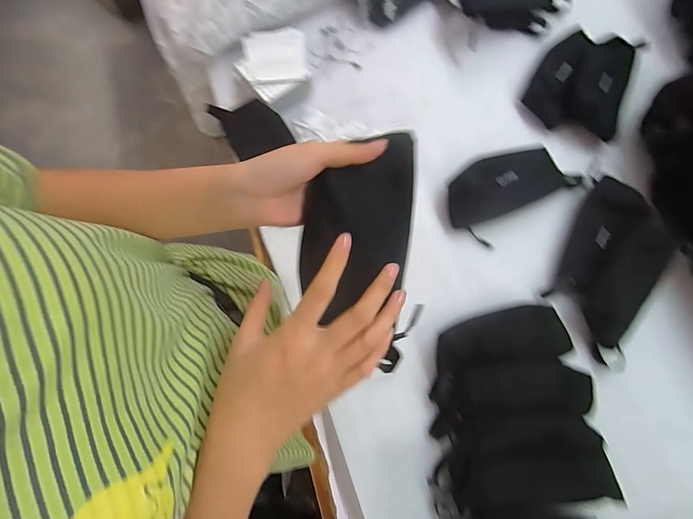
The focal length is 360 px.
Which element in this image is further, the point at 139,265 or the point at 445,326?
the point at 445,326

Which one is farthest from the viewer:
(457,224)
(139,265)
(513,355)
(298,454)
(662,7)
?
(662,7)

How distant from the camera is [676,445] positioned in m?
0.48

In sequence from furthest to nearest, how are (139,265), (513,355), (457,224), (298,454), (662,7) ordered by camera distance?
(662,7) > (457,224) > (513,355) > (298,454) > (139,265)

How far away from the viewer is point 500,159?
563mm

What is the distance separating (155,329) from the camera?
0.26 metres

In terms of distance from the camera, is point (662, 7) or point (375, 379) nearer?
point (375, 379)

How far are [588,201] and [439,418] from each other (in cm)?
40.4

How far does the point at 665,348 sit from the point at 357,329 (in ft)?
1.83

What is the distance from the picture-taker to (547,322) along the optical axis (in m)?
0.50

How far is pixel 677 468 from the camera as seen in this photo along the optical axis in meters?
0.47

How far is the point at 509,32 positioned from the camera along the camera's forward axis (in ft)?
2.15

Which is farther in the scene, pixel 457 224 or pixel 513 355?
pixel 457 224

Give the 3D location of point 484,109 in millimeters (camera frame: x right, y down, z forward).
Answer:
(234, -254, 606)

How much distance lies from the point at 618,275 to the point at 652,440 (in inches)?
9.02

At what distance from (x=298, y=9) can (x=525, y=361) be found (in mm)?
705

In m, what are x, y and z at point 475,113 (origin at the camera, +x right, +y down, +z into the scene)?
(0.218, -0.246, 0.603)

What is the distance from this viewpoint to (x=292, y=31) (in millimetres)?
623

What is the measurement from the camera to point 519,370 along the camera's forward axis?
483 millimetres

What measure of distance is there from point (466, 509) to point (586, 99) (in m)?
0.64

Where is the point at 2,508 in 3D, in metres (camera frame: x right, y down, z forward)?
(-0.146, 0.106, 0.152)

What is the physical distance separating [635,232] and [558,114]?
0.23 metres

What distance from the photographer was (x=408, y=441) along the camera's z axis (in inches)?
19.40
